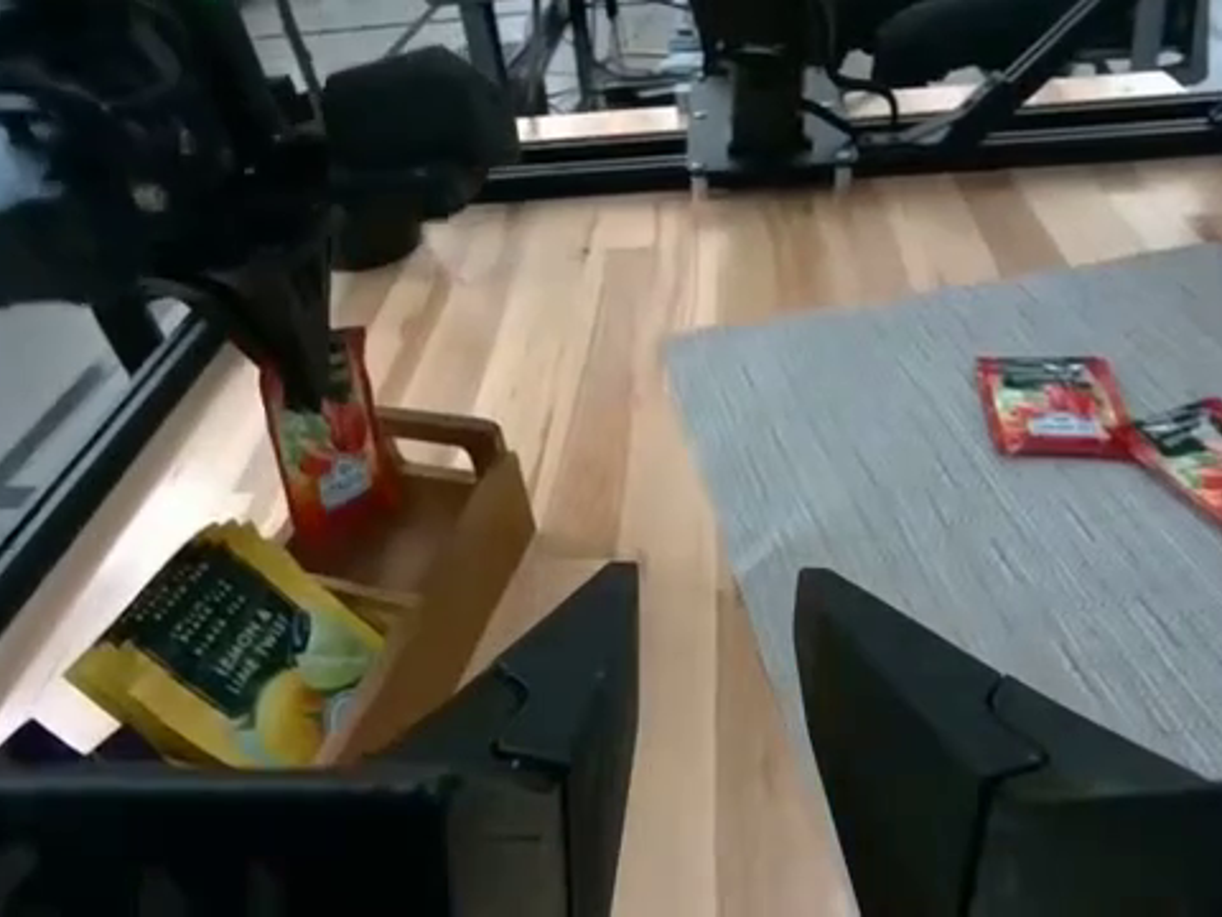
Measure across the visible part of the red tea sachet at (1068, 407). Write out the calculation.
Actual size ~ 6.6 cm
Endpoints: (986, 407), (1123, 407)
Size in pixels = 1123 - 986 = 137 px
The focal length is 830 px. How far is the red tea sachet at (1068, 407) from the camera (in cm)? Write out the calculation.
Depth = focal length * actual size / size in pixels = 830 * 6.6 / 137 = 40.0 cm
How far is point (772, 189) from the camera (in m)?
0.63
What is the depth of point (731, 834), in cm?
27.1
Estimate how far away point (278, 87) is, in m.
0.26
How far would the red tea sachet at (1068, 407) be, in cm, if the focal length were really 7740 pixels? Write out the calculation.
Depth = focal length * actual size / size in pixels = 7740 * 6.6 / 137 = 372.9 cm
